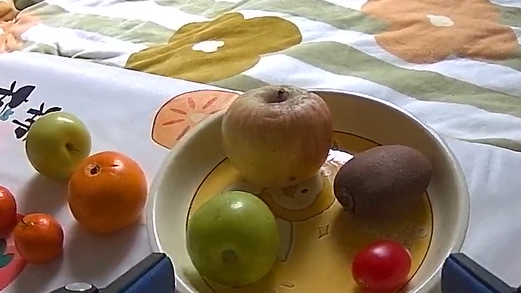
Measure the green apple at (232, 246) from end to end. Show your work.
Real span ~ 5.3 cm
Opposite edges: (232, 191), (232, 286)
Span in the image = 286 - 191 = 95 px
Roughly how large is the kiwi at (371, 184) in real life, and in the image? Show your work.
Real span ~ 6.4 cm
Opposite edges: (336, 197), (430, 163)
Span in the image = sqrt((430 - 336)**2 + (197 - 163)**2) = 100 px
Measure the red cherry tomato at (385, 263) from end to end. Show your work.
Real span ~ 3.2 cm
Opposite edges: (362, 287), (403, 246)
Span in the image = sqrt((403 - 362)**2 + (287 - 246)**2) = 58 px
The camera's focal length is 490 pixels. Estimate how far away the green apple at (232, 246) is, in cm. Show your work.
Distance = focal length * real span / span in the image = 490 * 5.3 / 95 = 27.3 cm
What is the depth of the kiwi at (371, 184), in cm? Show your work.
Distance = focal length * real span / span in the image = 490 * 6.4 / 100 = 31.4 cm
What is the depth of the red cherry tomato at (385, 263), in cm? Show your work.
Distance = focal length * real span / span in the image = 490 * 3.2 / 58 = 27.0 cm
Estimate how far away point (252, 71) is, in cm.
73.1
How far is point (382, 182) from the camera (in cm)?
29.0
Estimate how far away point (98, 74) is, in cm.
47.2
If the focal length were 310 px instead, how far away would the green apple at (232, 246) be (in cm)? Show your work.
Distance = focal length * real span / span in the image = 310 * 5.3 / 95 = 17.3 cm
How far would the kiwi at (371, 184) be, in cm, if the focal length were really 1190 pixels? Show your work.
Distance = focal length * real span / span in the image = 1190 * 6.4 / 100 = 76.2 cm
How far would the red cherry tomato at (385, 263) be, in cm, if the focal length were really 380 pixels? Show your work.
Distance = focal length * real span / span in the image = 380 * 3.2 / 58 = 21.0 cm
